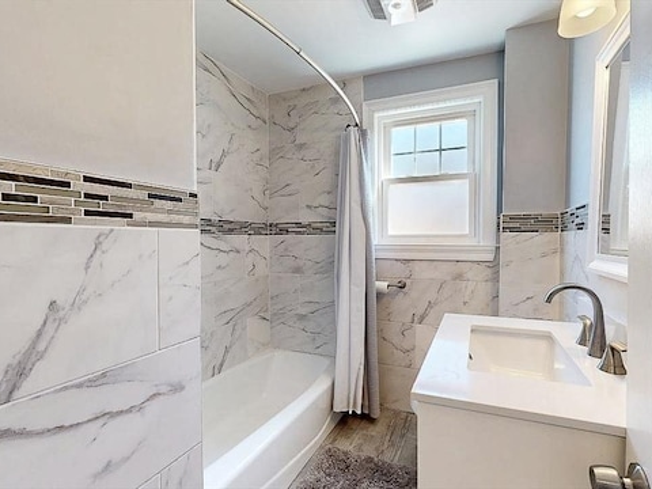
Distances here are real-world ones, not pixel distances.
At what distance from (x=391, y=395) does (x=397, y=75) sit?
213 cm

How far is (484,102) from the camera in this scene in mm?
1992

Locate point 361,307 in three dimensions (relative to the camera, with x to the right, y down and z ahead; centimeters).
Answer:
(23, 38, 207)

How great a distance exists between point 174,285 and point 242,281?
1.74 m

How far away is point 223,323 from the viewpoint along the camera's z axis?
2291 millimetres

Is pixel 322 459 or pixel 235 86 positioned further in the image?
pixel 235 86

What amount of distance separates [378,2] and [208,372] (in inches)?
86.7

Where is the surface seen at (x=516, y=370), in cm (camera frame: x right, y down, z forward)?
(72, 48, 123)

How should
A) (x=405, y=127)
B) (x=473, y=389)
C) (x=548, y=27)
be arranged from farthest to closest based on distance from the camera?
(x=405, y=127)
(x=548, y=27)
(x=473, y=389)

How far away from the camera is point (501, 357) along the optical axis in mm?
1269

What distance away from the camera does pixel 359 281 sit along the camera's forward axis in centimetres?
208

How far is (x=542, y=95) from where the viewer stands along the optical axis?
67.9 inches

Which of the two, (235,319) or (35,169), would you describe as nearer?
(35,169)

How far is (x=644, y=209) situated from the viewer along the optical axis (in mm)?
475

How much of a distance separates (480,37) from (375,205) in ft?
3.74

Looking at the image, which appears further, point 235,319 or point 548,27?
point 235,319

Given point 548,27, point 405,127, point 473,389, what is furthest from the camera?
point 405,127

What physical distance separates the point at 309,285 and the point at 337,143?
104cm

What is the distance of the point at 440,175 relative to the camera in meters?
2.20

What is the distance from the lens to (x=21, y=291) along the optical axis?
50cm

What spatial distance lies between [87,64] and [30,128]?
0.14 metres

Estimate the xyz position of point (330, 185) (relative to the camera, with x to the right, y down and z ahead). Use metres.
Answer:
(0.05, -0.42, 2.43)

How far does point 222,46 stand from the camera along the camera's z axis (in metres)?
2.07
